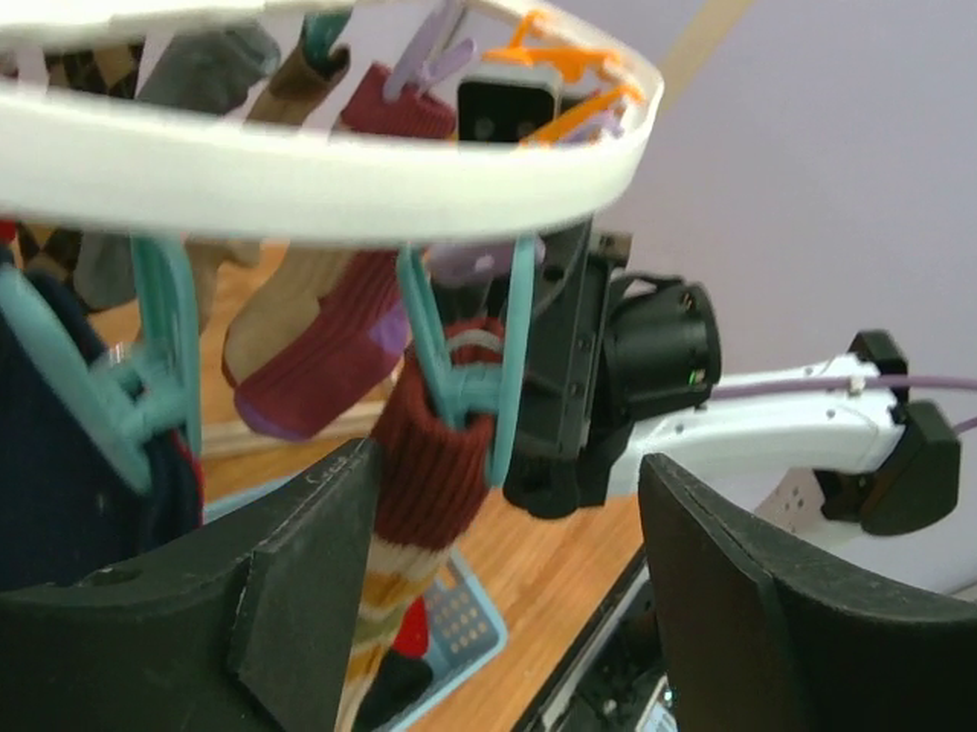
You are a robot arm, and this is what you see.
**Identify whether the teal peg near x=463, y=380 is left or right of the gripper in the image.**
left

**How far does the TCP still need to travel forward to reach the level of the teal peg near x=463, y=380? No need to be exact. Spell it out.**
three centimetres

